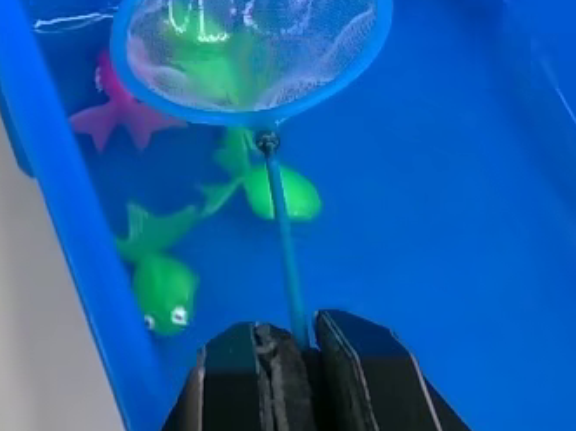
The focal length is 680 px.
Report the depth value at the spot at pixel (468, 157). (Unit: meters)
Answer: 0.241 metres
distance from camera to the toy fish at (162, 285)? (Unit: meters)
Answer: 0.187 metres
